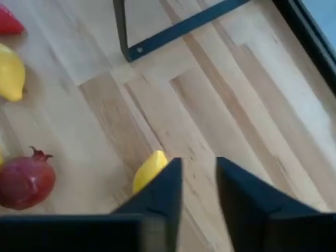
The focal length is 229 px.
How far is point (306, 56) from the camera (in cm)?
30.9
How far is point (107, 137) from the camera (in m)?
0.257
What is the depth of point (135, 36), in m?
0.278
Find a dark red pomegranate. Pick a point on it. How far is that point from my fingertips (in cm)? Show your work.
Where the fingertips would meet: pixel (203, 165), depth: about 10.9 cm
Dark red pomegranate: pixel (23, 182), depth: about 19.1 cm
Forward = object depth - fingertip depth = 19.1 - 10.9 = 8.2 cm
Right of the fingertips: about -14.4 cm
Down from the fingertips: about 2.9 cm
Distance = sqrt(forward^2 + right^2 + down^2) = sqrt(8.2^2 + (-14.4)^2 + 2.9^2) = 16.8 cm
